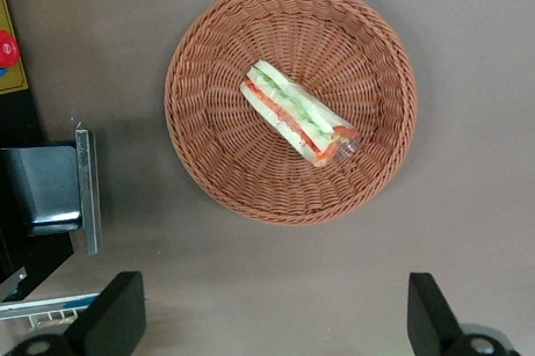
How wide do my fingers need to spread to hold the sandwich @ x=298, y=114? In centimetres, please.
That'd be about 5.4 cm.

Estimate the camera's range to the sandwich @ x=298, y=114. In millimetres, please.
Its depth is about 479 mm.

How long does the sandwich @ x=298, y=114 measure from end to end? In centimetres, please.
Roughly 16.4 cm at its longest.

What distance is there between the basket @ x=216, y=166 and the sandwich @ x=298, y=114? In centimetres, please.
Just about 15.2 cm.

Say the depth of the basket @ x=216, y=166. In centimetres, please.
Depth: 56.8 cm.

